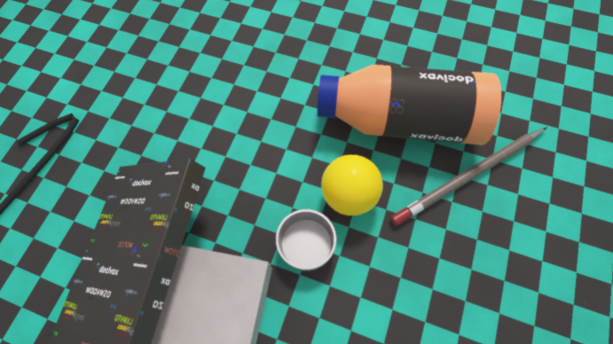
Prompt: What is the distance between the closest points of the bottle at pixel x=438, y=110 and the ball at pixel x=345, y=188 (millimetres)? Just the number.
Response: 20

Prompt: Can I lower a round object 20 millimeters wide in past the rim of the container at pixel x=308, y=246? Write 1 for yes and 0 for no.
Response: 1

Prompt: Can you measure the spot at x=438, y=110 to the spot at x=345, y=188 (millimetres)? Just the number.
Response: 80

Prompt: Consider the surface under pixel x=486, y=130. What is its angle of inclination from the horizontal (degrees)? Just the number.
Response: 67

